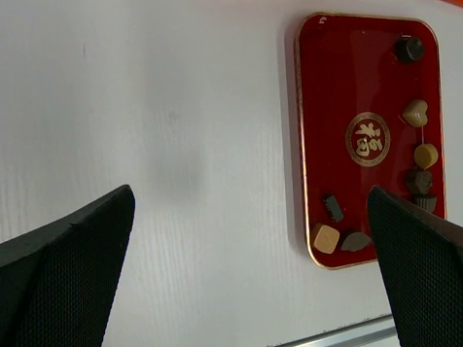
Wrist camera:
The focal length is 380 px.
On a slide of this picture viewed from its printed side, which way from the cream heart is the tan square, left or right?
Left
Suppose the image is mirrored top-to-bottom; is the cream heart then positioned higher in it than the tan square?
No
Suppose you stand behind the camera facing the same way. Which shoulder, left or right, is the cream heart farther from?
Left
From the wrist camera's view, on which side of the gripper, right or left, could another object sit without sharing the tan square's side?
Left
